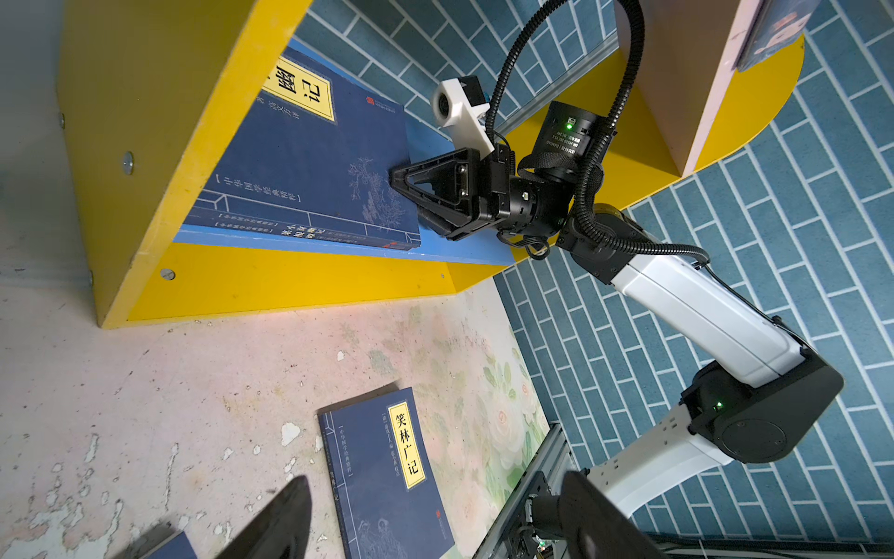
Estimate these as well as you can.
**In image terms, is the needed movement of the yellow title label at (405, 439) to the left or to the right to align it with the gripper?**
Right

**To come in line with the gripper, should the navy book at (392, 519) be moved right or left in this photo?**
Right

